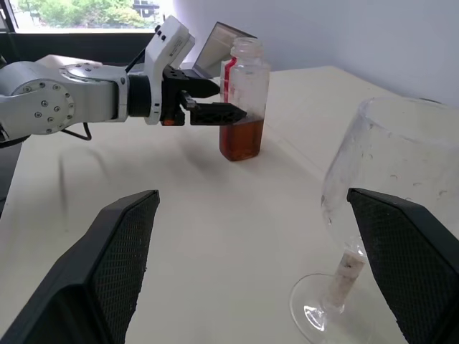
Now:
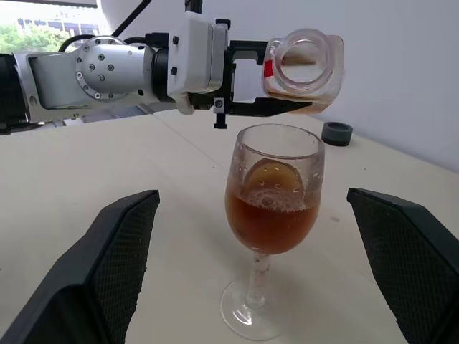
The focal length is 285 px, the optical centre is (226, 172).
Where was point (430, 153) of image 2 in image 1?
out of view
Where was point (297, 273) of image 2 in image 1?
hidden
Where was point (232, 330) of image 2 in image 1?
[305, 335]
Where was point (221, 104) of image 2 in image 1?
moved
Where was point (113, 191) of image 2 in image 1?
[178, 163]
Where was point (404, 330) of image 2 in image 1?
on the gripper
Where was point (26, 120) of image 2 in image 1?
moved
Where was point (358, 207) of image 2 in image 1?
on the gripper
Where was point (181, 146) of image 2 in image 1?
hidden
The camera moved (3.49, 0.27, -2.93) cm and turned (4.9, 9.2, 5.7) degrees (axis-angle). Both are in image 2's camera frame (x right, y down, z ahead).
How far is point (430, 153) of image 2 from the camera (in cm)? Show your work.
Match in image 1: out of view, so can't triangulate
Depth by eye ≈ 56.5 cm
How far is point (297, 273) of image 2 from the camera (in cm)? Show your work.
Match in image 1: hidden, so can't triangulate
Depth by eye ≈ 29.9 cm
